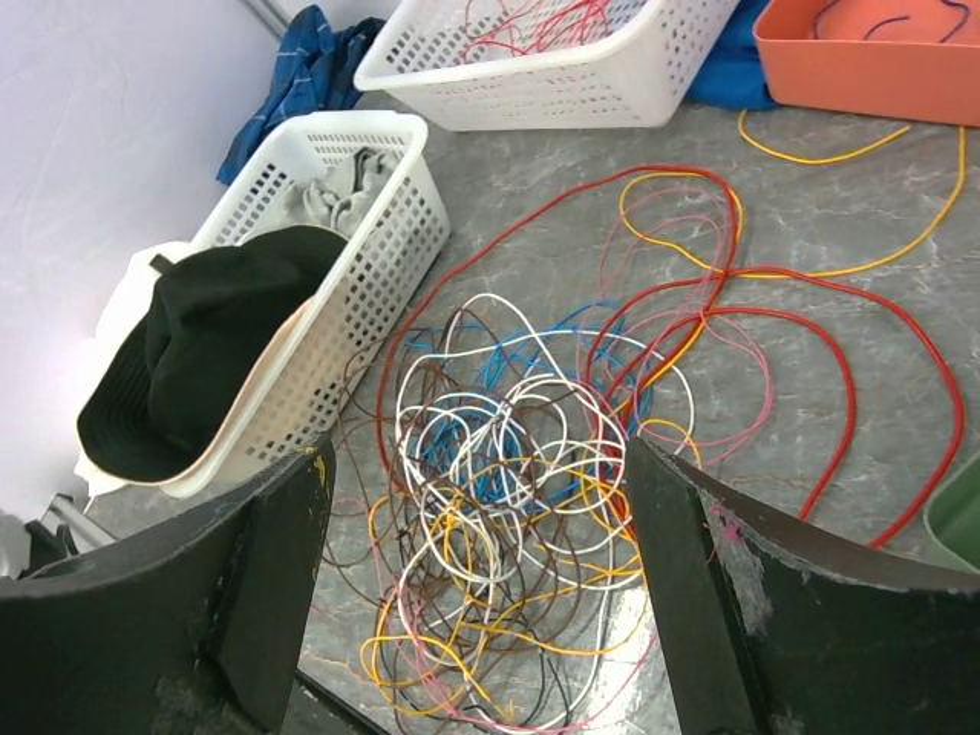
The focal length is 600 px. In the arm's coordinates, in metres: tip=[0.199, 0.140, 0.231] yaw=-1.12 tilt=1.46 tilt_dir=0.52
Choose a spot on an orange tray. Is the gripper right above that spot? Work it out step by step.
Orange tray: at (907, 75)
Spot straight below the gripper: (708, 603)
Offset right in the image: about 0.175 m
Offset up in the image: about 0.256 m
Image right, in the arm's axes = (cos(yaw), sin(yaw)) = (cos(-1.12), sin(-1.12)) = (0.436, -0.900)
Image up, in the arm's axes = (-sin(yaw), cos(yaw)) = (0.900, 0.436)
Move = offset right * image right + offset up * image up = 0.175 * (0.436, -0.900) + 0.256 * (0.900, 0.436) = (0.307, -0.046) m
Goal = tip + move = (0.199, 0.140) + (0.307, -0.046) = (0.506, 0.094) m
Length of the move = sqrt(0.307^2 + (-0.046)^2) = 0.310 m
Lined up (within 0.02 m)? 0.310 >= 0.02, so no
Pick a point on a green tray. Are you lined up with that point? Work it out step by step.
Green tray: at (951, 516)
Spot straight below the gripper: (708, 603)
Offset right in the image: about 0.114 m
Offset up in the image: about 0.022 m
Image right, in the arm's axes = (cos(yaw), sin(yaw)) = (cos(-1.12), sin(-1.12)) = (0.436, -0.900)
Image up, in the arm's axes = (-sin(yaw), cos(yaw)) = (0.900, 0.436)
Move = offset right * image right + offset up * image up = 0.114 * (0.436, -0.900) + 0.022 * (0.900, 0.436) = (0.070, -0.093) m
Goal = tip + move = (0.199, 0.140) + (0.070, -0.093) = (0.269, 0.047) m
Length of the move = sqrt(0.070^2 + (-0.093)^2) = 0.116 m
Lined up (within 0.02 m)? 0.116 >= 0.02, so no
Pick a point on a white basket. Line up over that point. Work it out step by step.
White basket: at (623, 80)
Spot straight below the gripper: (708, 603)
Offset right in the image: about 0.031 m (measured parallel to the ground, though from here the point appears left of the landing spot)
Offset up in the image: about 0.310 m
Image right, in the arm's axes = (cos(yaw), sin(yaw)) = (cos(-1.12), sin(-1.12)) = (0.436, -0.900)
Image up, in the arm's axes = (-sin(yaw), cos(yaw)) = (0.900, 0.436)
Move = offset right * image right + offset up * image up = 0.031 * (0.436, -0.900) + 0.310 * (0.900, 0.436) = (0.293, 0.107) m
Goal = tip + move = (0.199, 0.140) + (0.293, 0.107) = (0.492, 0.247) m
Length of the move = sqrt(0.293^2 + 0.107^2) = 0.312 m
Already lined up (within 0.02 m)? 0.312 >= 0.02, so no
